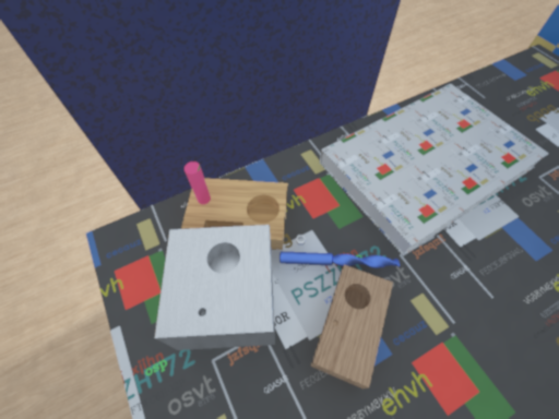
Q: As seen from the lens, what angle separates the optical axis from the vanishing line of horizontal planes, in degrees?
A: about 59°
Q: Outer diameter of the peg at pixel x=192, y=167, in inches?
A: about 0.6 inches
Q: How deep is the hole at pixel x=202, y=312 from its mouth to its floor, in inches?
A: about 0.4 inches
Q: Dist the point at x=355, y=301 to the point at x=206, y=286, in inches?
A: about 5.8 inches
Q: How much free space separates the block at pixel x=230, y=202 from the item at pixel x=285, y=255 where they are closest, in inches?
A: about 0.2 inches
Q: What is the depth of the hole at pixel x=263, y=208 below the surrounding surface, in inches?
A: about 0.7 inches
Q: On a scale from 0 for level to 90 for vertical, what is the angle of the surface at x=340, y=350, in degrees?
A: about 0°
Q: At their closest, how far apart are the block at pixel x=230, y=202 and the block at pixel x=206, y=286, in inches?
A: about 0.2 inches
